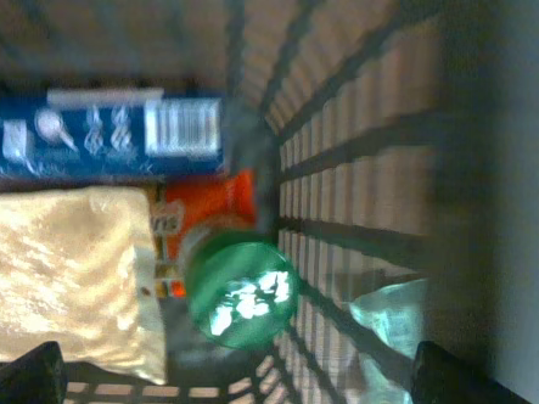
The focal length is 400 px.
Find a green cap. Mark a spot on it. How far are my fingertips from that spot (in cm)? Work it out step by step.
Where the fingertips would meet: pixel (240, 362), depth ≈ 9.5 cm
Green cap: pixel (242, 281), depth ≈ 21.1 cm
Forward = object depth - fingertip depth = 21.1 - 9.5 = 11.6 cm
Right of the fingertips ≈ 0.1 cm
Down from the fingertips ≈ -0.1 cm
Distance = √(forward² + right² + down²) = √(11.6² + 0.1² + (-0.1)²) = 11.6 cm
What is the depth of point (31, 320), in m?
0.296
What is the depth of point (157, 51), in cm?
24.2
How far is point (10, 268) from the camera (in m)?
0.290
